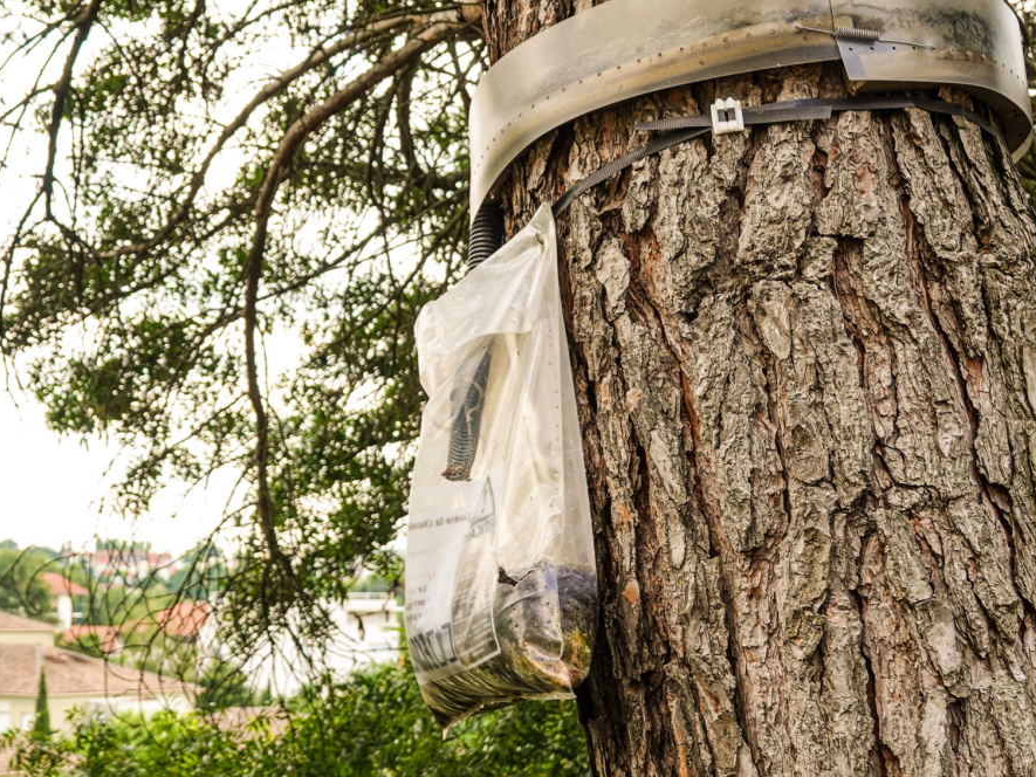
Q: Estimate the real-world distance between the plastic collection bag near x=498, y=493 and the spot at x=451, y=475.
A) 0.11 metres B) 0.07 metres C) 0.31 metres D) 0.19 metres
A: B
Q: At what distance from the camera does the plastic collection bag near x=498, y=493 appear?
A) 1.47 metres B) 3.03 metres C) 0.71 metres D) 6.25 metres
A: A
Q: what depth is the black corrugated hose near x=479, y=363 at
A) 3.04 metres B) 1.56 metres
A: B
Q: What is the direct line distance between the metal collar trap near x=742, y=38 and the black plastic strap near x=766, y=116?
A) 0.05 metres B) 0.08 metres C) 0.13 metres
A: B
